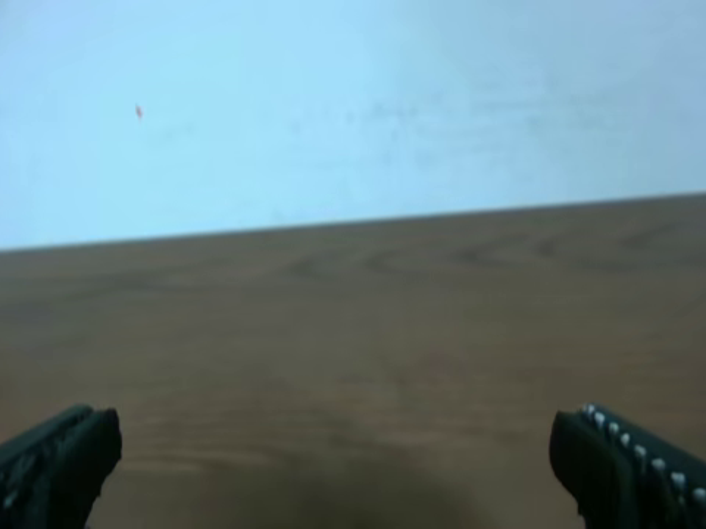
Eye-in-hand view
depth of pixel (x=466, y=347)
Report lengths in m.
The camera is 0.444 meters from pixel (x=466, y=347).

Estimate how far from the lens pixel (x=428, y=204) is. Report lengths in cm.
Roughly 64.5 centimeters.

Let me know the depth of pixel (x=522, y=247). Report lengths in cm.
Maybe 57.5 centimeters.

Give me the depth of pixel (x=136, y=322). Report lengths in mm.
Estimated at 493 millimeters.

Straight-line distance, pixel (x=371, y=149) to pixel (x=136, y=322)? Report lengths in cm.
roughly 33.8 centimeters

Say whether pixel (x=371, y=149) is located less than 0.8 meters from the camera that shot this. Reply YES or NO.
YES

